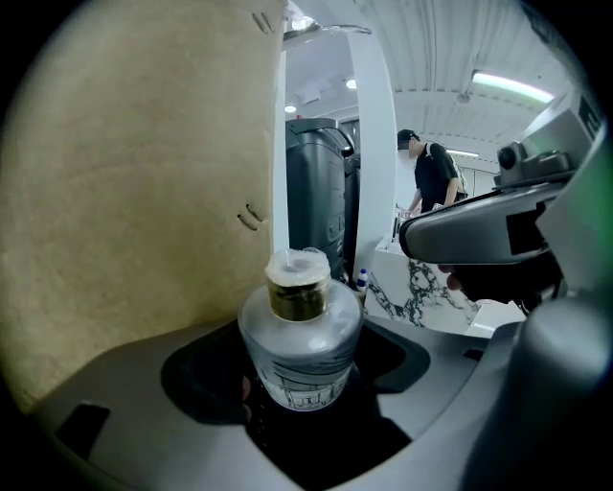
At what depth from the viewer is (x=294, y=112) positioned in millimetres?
4946

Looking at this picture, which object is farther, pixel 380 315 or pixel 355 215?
pixel 355 215

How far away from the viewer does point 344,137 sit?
600 millimetres

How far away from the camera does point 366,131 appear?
814 mm

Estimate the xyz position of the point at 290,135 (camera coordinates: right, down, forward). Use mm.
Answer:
(-57, -439, 498)

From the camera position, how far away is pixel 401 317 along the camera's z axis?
498mm

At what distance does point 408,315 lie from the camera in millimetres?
478

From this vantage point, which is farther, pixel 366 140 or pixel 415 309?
pixel 366 140

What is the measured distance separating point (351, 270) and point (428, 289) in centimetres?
82.1

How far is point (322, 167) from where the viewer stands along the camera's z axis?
0.591m

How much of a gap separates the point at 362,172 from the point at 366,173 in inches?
1.18

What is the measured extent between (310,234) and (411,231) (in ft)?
1.901

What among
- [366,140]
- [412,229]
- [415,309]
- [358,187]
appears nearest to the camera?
[412,229]

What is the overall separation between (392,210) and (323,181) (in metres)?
0.578

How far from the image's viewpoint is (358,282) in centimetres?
107.5

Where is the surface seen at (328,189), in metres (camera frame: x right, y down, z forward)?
(0.109, -0.264, 0.655)

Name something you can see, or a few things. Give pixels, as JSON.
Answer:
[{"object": "bottle", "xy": [301, 338]}]

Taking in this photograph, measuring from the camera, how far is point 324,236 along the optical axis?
27.35 inches
